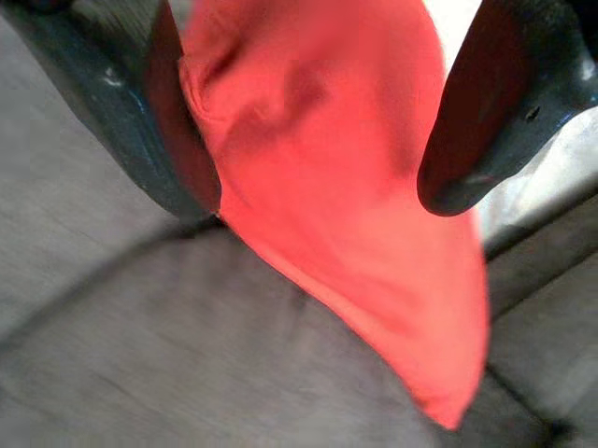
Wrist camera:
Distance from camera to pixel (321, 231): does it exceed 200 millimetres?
no
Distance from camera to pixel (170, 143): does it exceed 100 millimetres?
no
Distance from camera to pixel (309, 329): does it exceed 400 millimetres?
no
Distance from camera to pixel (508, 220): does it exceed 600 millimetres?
yes
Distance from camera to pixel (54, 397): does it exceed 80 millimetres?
yes
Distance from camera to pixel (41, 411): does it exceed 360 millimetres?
no
